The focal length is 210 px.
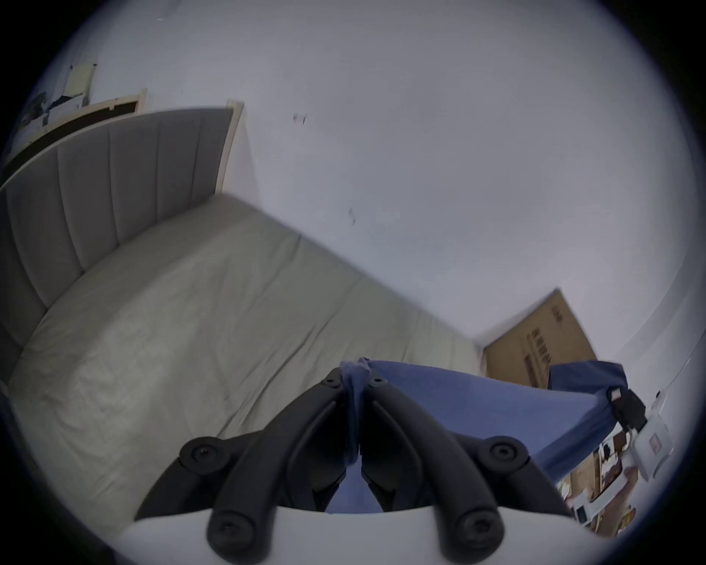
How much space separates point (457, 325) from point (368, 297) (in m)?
0.473

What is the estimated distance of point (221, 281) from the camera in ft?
1.685

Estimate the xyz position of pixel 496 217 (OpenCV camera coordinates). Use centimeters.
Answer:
(49.9, -22.9, 59.5)

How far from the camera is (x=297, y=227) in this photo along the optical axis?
2.568 feet

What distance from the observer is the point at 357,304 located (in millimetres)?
738

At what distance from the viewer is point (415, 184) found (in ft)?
1.990

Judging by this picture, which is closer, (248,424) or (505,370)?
(248,424)

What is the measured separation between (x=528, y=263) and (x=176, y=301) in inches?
46.50

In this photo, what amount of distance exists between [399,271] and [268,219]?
575 mm

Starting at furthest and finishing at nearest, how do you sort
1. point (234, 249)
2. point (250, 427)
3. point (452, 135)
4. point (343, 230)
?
point (343, 230)
point (234, 249)
point (452, 135)
point (250, 427)

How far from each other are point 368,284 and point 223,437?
714 millimetres

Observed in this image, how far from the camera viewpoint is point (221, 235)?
0.628 m

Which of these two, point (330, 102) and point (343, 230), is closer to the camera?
point (330, 102)

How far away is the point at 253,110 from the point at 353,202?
0.524 meters

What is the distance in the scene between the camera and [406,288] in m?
0.844

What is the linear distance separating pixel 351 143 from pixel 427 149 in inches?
9.36

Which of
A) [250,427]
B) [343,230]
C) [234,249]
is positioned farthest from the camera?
[343,230]

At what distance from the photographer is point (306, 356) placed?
502 mm

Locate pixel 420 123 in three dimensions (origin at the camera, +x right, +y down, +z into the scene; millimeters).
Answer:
(203, -481, 490)

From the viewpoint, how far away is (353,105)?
1.614 ft

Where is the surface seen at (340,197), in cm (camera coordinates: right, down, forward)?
(-4.4, -29.7, 68.3)

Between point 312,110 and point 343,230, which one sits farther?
point 343,230

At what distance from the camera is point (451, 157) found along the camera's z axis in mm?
529
